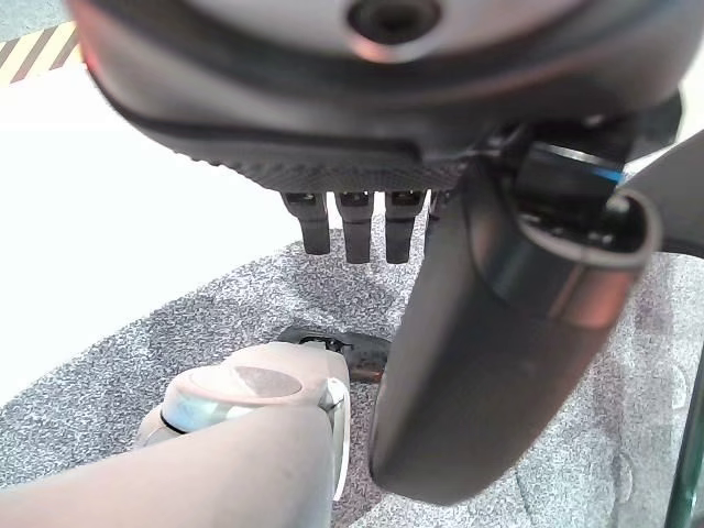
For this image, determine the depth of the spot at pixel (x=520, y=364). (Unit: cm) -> 6.1 centimeters.
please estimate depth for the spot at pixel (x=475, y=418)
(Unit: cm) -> 7.0 centimeters.
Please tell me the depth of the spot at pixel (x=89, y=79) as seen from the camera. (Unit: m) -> 0.480 meters.
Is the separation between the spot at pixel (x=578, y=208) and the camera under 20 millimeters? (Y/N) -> N.
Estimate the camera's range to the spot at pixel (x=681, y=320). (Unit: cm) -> 56.5 centimeters.
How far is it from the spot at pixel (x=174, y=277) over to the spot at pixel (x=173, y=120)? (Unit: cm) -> 48.2 centimeters.
